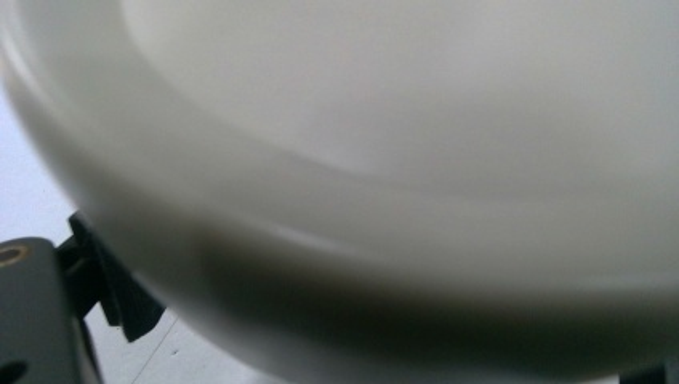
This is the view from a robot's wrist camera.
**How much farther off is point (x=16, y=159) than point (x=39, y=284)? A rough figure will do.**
142 mm

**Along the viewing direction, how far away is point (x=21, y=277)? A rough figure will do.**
62 mm

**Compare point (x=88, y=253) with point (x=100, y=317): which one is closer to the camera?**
point (x=88, y=253)

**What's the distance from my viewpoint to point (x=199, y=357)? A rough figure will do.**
156 mm

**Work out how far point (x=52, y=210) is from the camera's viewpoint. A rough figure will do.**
188 mm

